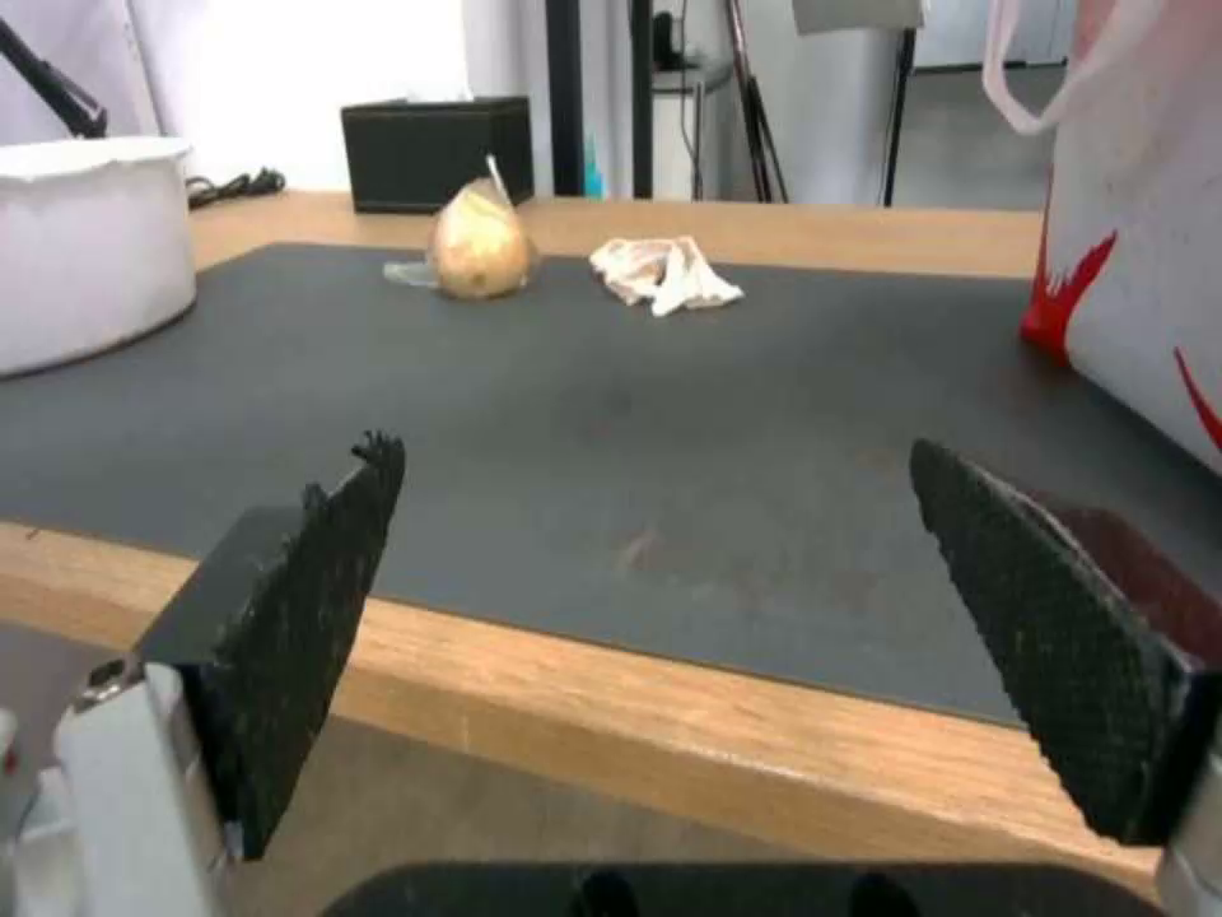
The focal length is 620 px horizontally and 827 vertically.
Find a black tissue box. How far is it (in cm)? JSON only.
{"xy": [414, 150], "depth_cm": 76.6}
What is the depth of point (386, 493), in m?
0.117
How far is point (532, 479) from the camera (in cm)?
30.0
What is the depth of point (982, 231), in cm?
62.5
